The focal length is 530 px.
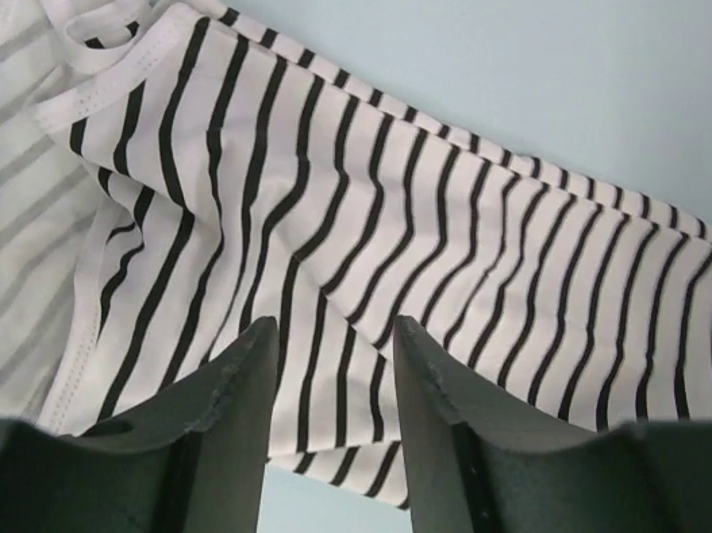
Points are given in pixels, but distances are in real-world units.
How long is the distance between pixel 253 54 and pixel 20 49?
0.322 ft

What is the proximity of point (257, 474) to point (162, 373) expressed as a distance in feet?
0.441

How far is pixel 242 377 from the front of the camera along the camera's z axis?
105 millimetres

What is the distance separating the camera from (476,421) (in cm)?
8.0

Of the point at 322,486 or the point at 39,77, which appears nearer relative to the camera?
the point at 39,77

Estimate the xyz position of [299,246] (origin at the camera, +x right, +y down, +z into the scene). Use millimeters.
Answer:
(-26, -10, 245)

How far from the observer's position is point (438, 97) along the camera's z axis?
0.880 feet

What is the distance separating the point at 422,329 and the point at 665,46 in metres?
0.255

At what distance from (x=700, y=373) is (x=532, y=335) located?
0.113 metres

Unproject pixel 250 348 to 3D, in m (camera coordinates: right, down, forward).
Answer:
(-0.023, 0.018, 0.119)

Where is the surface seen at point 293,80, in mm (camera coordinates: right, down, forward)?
(-29, -87, 248)

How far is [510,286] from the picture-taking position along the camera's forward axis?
0.285 meters

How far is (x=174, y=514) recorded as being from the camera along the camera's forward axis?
6.4cm

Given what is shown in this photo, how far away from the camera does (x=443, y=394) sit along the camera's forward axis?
94 millimetres

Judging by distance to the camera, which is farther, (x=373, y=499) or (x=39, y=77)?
(x=373, y=499)

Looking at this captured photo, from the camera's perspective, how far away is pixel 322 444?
10.72 inches

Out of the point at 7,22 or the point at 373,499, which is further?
the point at 373,499

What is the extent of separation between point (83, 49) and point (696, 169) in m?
0.323

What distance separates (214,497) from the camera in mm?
82

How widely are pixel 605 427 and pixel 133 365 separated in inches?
9.91

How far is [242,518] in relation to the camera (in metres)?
0.106
